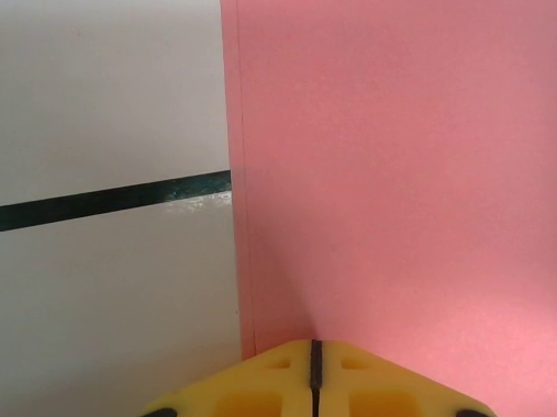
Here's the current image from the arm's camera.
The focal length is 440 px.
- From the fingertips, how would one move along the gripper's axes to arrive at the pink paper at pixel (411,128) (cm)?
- right: 2.2 cm / up: 4.2 cm / forward: 3.1 cm
